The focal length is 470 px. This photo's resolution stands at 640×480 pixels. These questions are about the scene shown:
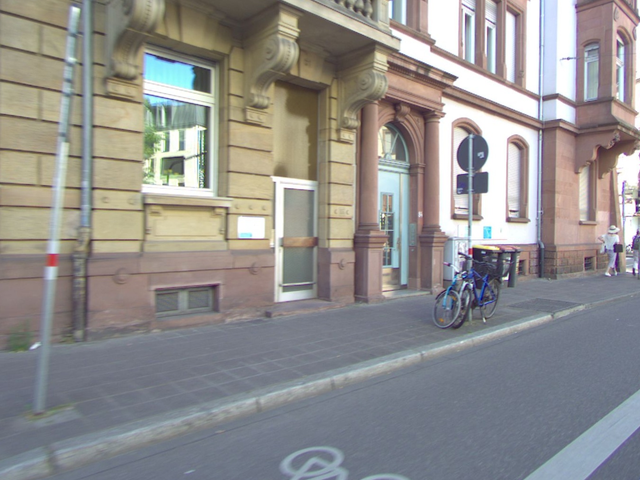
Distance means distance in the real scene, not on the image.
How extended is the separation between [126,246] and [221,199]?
1.53 m

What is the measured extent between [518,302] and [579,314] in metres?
1.07

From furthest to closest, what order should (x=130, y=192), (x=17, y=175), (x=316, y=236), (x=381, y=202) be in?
(x=381, y=202), (x=316, y=236), (x=130, y=192), (x=17, y=175)

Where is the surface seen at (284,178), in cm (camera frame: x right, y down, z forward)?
(-63, -104, 823)

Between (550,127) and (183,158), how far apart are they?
477 inches

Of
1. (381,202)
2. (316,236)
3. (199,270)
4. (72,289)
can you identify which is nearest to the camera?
(72,289)

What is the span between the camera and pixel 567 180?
615 inches

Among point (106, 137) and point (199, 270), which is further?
point (199, 270)

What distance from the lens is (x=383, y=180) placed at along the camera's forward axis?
10.4 meters

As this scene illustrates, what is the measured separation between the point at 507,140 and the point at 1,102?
1249cm

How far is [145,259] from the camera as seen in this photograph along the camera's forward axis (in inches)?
242

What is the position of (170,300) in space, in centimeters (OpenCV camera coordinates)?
(-212, 83, 658)

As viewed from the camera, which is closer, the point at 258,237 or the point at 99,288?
the point at 99,288

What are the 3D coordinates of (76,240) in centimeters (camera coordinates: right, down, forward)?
(-302, 0, 563)

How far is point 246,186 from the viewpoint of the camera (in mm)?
7336

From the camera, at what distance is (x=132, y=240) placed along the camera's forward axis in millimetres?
6095

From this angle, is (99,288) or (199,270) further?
(199,270)

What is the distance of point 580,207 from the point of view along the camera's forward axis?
54.1ft

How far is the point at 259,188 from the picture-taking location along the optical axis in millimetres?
7486

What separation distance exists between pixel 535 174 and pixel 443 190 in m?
5.34

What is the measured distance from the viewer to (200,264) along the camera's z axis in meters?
6.71

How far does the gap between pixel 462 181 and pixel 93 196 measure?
5688 millimetres

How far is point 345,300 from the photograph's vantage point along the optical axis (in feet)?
29.1
